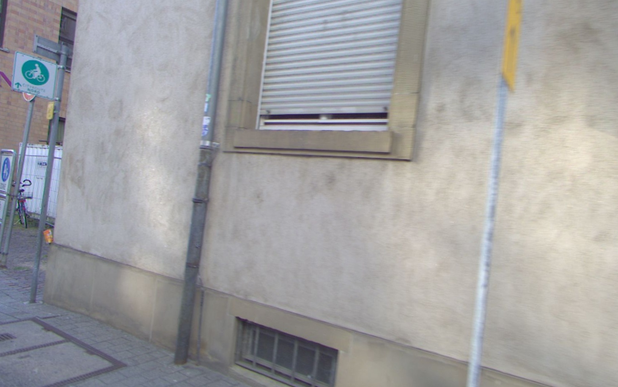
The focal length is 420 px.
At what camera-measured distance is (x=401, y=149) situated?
2.73m

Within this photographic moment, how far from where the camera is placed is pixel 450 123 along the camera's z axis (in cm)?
260

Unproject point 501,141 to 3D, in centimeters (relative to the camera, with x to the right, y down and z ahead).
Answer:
(113, -29, 243)

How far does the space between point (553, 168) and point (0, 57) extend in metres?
17.1

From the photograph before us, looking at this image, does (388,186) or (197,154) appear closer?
(388,186)

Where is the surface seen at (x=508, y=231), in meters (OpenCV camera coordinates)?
(1.15, 0.21, 2.36)

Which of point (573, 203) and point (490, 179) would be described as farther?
point (490, 179)

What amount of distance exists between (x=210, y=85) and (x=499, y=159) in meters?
2.36

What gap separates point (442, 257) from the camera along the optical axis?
2.53 metres

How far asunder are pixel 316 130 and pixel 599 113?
6.30ft

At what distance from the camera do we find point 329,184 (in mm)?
3021

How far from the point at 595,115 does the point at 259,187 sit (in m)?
2.29

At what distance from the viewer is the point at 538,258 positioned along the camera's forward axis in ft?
7.42

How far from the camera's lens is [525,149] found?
7.77ft

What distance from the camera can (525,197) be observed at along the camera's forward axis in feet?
7.66

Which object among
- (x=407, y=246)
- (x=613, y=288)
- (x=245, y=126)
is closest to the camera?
(x=613, y=288)

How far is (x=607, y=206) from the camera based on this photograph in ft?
6.98

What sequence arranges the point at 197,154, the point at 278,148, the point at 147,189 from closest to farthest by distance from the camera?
the point at 278,148, the point at 197,154, the point at 147,189

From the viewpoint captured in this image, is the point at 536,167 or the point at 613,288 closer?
the point at 613,288

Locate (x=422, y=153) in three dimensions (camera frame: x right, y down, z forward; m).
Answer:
(0.73, -0.25, 2.67)

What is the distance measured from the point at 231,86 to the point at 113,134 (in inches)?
68.2

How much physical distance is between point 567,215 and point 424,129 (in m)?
0.95

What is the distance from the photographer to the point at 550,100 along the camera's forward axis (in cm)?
230
